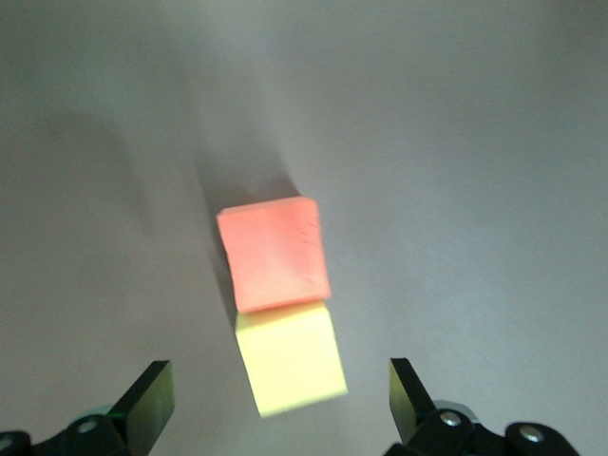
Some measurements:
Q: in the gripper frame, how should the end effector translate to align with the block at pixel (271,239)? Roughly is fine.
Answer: 0.01 meters left, 0.05 meters up
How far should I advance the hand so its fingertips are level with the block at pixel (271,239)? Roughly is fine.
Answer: Roughly 0.07 meters
